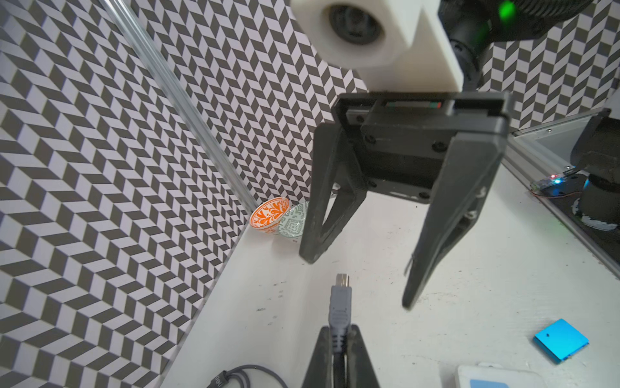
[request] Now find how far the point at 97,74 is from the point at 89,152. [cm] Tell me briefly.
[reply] ~14.5cm
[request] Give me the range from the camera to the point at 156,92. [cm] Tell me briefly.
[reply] 49.6cm from the camera.
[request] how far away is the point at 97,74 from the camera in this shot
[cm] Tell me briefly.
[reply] The point at 97,74 sits about 39.5cm away.
